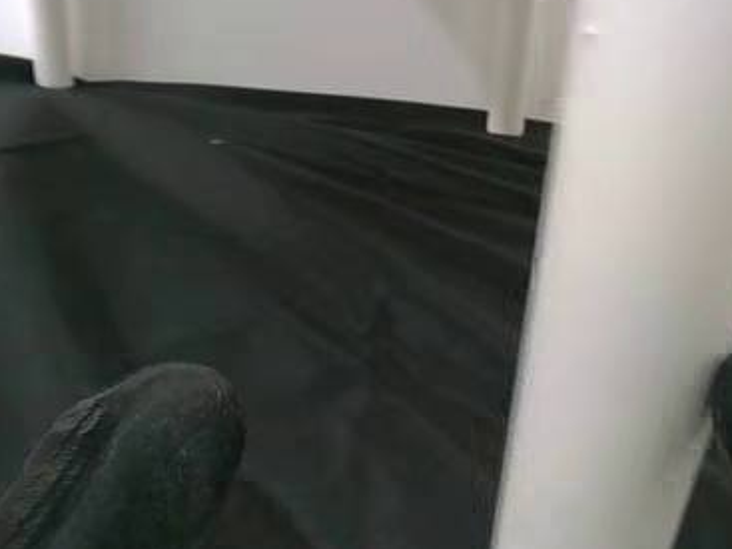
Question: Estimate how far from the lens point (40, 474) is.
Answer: Somewhere near 7.2 cm.

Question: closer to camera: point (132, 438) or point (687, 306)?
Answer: That's point (132, 438).

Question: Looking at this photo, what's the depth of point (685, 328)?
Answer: It's about 9.8 cm away.

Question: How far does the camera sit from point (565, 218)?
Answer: Estimated at 10.1 cm.

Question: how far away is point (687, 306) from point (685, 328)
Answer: The distance is about 0.3 cm.

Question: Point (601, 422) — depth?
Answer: Somewhere near 10.5 cm.

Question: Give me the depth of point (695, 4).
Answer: Its depth is about 8.5 cm.

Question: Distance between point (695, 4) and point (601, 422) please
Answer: Approximately 5.2 cm.

